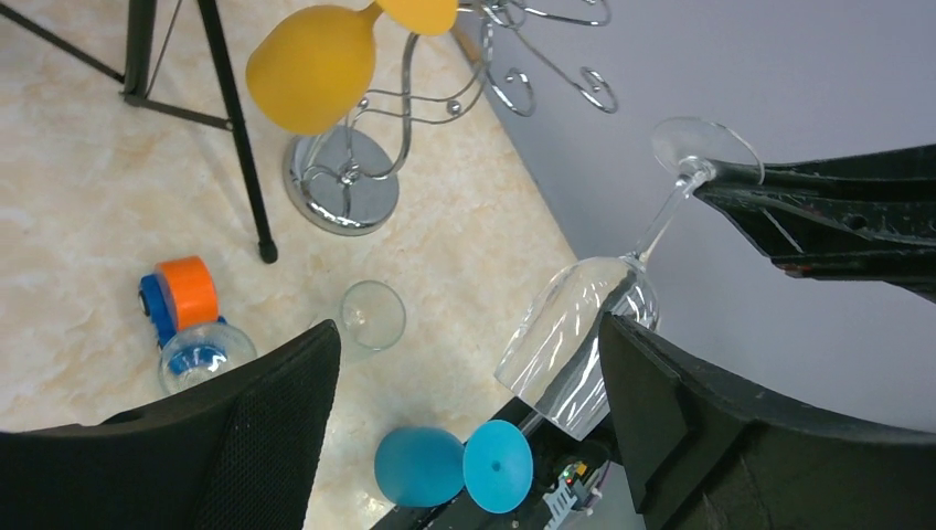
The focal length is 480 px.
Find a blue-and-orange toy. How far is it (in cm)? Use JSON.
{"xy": [177, 289], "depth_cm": 38.8}
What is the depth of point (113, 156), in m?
0.46
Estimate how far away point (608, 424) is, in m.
0.55
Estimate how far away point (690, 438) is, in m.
0.09
